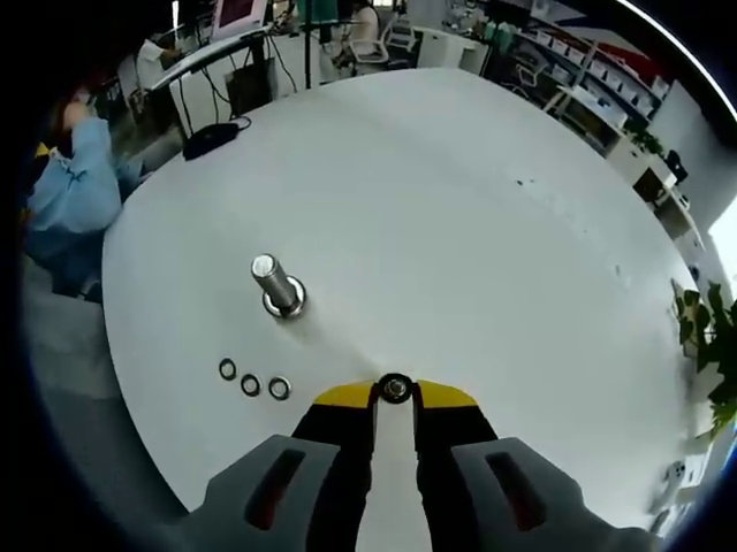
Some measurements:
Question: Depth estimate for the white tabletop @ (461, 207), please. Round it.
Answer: Roughly 27 cm.

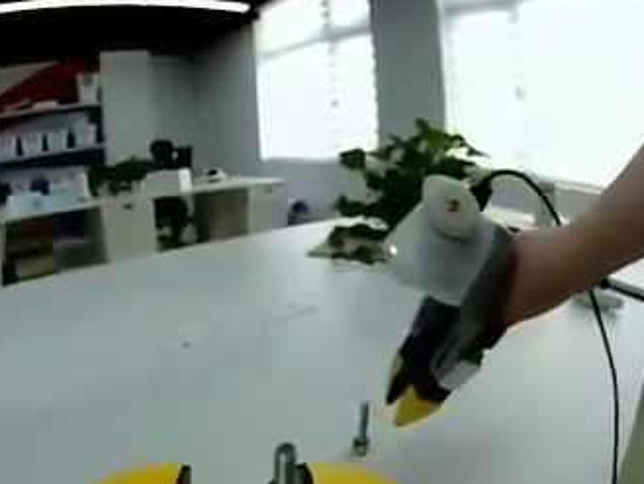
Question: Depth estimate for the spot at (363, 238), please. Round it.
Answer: Roughly 104 cm.

